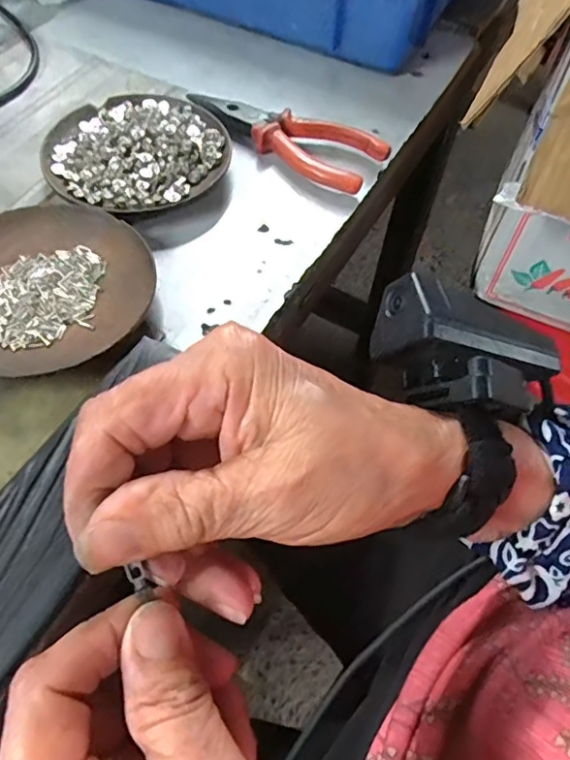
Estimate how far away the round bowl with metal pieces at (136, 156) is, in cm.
35.6
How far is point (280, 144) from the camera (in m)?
0.372
